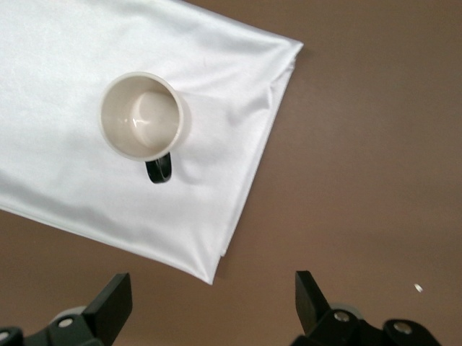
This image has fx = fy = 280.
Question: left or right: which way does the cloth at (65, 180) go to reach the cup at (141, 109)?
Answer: right

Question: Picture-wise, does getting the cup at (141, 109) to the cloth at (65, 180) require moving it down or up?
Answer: down

